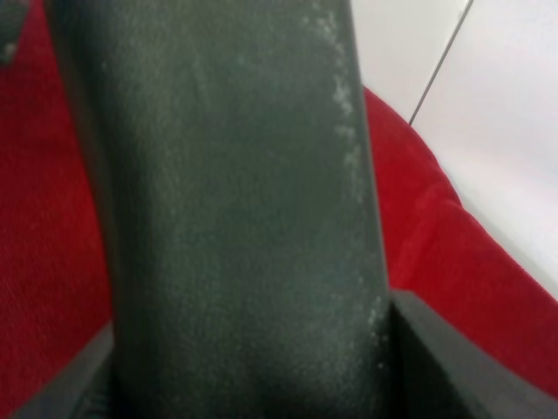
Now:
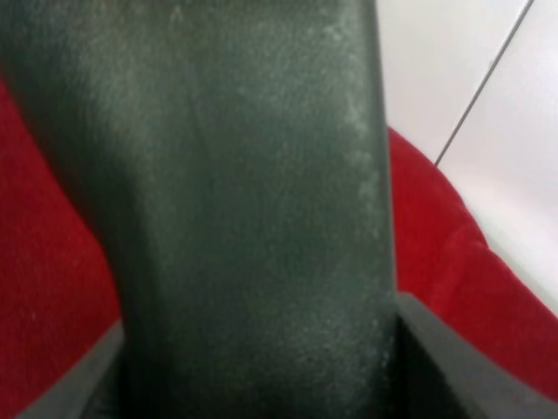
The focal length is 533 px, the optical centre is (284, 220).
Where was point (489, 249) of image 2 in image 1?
[461, 207]
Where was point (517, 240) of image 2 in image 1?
[491, 198]
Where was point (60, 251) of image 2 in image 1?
[20, 214]
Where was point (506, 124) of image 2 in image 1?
[477, 76]
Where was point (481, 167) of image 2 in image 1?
[454, 123]
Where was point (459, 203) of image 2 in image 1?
[433, 162]
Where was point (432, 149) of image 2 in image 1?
[405, 109]
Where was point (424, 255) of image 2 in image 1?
[394, 214]
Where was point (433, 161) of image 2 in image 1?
[407, 120]
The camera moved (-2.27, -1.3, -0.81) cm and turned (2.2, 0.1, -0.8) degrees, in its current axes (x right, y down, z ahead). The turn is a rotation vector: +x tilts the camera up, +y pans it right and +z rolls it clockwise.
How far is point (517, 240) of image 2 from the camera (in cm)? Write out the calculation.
Match in image 1: (491, 198)
Lens distortion: small
Corrected for the turn = (491, 198) rotated by (-2.2, -0.1, 0.8) degrees = (490, 221)
Parallax in x = 490 − 517 = -27 px
Pixels from centre = 490 − 284 = 206 px
Depth = (focal length × move right − pixels from centre × move ahead) / parallax = (533 × (-2.27) − 206 × (-0.81)) / (-27) = (-1209.91 − (-166.86)) / (-27) = -1043.05 / (-27) = 38.6 cm
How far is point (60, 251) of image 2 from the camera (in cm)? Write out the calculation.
Match in image 1: (20, 214)
Lens distortion: small
Corrected for the turn = (20, 214) rotated by (-2.2, -0.1, 0.8) degrees = (19, 231)
Parallax in x = 19 − 60 = -41 px
Pixels from centre = 19 − 284 = -265 px
Depth = (focal length × move right − pixels from centre × move ahead) / parallax = (533 × (-2.27) − (-265) × (-0.81)) / (-41) = (-1209.91 − 214.65) / (-41) = -1424.56 / (-41) = 34.7 cm
